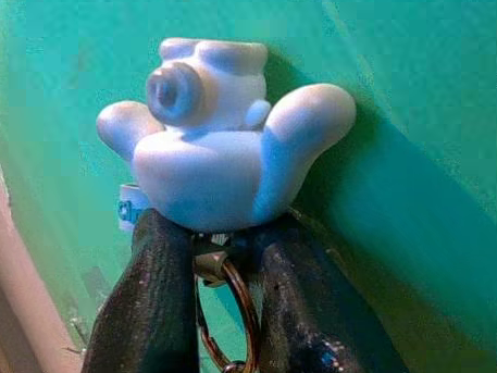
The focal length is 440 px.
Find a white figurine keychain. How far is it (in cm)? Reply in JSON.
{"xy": [215, 156], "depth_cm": 8.1}
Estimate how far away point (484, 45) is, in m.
0.060
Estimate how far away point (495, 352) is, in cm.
7.7
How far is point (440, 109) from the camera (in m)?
0.068
